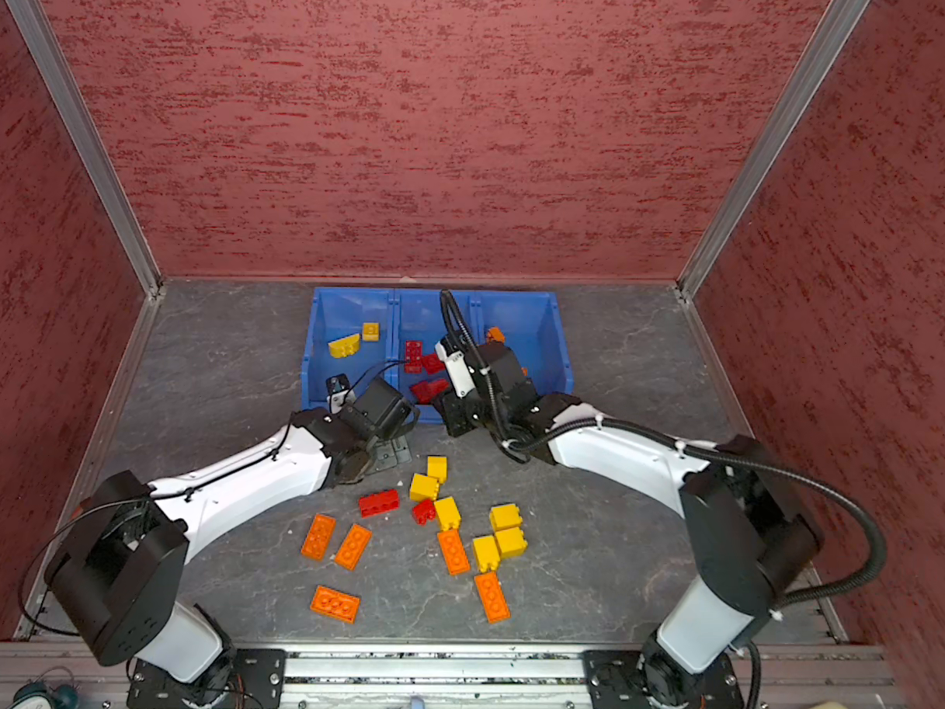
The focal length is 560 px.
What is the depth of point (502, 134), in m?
0.984
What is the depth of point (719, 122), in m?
0.981
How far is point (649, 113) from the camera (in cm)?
96.0
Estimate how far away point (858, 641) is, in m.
0.825
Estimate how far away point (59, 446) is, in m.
0.954
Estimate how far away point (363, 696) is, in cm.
75.3
